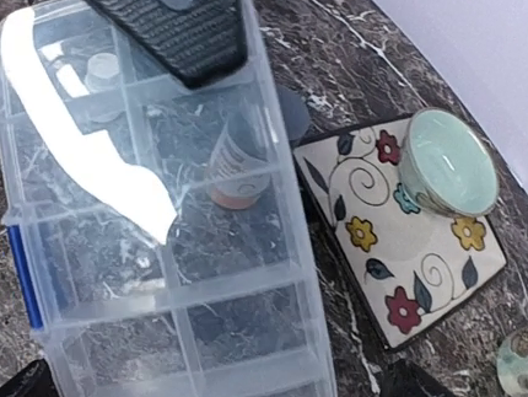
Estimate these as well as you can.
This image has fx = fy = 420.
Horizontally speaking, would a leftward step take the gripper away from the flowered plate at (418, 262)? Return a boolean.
True
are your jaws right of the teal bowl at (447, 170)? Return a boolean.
False
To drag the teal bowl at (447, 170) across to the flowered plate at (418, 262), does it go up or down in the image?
down
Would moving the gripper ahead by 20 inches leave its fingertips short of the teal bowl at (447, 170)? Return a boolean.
False
